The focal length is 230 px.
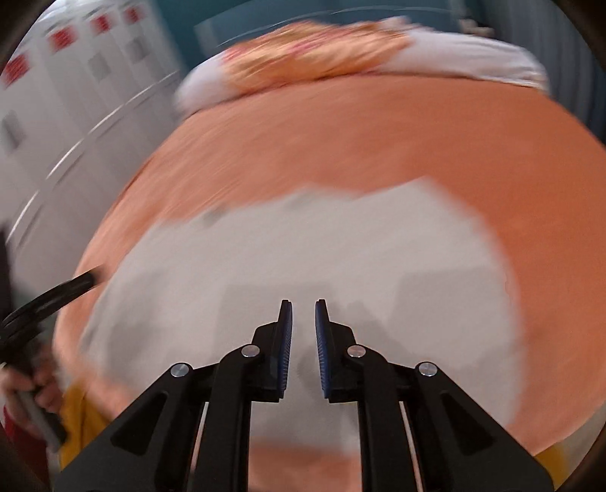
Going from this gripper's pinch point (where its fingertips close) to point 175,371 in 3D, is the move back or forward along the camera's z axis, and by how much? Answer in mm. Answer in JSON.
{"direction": "back", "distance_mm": 65}

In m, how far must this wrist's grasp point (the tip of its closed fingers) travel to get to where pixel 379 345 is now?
0.08

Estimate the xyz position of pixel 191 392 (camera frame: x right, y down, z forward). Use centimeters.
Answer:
(-3.7, 4.8, 6.1)

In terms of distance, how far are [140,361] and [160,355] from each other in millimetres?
40

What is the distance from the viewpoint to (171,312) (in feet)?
0.79

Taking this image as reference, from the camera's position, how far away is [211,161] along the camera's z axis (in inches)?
18.78

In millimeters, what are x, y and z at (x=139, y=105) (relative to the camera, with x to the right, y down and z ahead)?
(-1161, -1013, 1124)

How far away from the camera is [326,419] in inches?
5.53

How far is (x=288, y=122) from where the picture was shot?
488 mm

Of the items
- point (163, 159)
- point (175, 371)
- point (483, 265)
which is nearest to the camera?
point (175, 371)

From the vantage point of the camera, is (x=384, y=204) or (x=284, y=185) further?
(x=284, y=185)

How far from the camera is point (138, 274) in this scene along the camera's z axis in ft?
0.98

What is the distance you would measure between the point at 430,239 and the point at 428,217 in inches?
1.18

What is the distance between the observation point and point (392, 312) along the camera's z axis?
17.6 centimetres

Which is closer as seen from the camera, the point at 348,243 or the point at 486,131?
the point at 348,243

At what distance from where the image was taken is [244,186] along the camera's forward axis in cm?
36.5

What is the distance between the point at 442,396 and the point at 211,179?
46.9cm

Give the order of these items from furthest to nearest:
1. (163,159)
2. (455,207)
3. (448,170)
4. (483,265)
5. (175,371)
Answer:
(163,159) → (448,170) → (455,207) → (483,265) → (175,371)

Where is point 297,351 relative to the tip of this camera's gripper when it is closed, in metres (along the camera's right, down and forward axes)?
(-0.005, 0.049, 0.051)

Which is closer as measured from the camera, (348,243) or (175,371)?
(175,371)

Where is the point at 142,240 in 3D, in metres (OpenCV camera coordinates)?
(-0.283, -0.014, 0.346)

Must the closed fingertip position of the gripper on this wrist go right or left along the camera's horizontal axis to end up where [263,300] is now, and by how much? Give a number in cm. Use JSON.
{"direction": "left", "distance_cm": 3.9}

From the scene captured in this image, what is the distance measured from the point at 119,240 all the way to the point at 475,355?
2.020ft

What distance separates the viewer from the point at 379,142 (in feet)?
1.11

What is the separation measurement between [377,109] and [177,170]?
19.82 inches

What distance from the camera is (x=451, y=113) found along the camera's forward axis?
360 mm

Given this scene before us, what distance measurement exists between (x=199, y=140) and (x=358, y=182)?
1.825 ft
